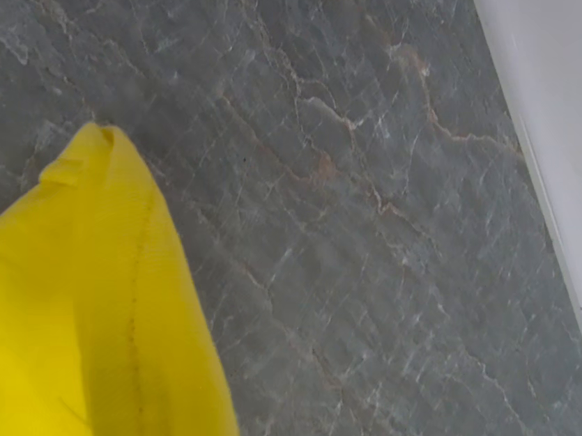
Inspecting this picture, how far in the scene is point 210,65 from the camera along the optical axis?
227mm

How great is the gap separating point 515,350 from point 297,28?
26.2 cm

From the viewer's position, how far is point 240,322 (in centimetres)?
23.0

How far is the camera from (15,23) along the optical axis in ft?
0.585

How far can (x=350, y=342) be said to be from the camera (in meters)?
0.272

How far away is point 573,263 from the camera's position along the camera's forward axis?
0.408 metres

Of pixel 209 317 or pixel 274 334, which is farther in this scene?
pixel 274 334

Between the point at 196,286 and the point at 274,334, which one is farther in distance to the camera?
the point at 274,334

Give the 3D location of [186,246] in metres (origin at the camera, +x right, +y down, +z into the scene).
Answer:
(-0.050, 0.013, 0.215)

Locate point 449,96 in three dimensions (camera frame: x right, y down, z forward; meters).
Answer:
(0.093, -0.067, 0.325)

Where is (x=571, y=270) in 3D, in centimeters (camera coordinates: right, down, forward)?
(21.3, 4.3, 40.7)

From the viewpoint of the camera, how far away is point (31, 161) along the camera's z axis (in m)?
0.178

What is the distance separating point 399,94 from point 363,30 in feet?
0.131

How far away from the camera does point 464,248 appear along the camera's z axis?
331 millimetres

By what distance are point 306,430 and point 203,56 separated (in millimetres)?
188

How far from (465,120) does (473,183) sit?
38 mm

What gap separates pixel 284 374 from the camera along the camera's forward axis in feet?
0.803

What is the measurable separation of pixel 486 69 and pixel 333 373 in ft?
0.699

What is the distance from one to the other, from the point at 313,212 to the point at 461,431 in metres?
0.186

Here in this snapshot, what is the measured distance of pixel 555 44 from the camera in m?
0.355
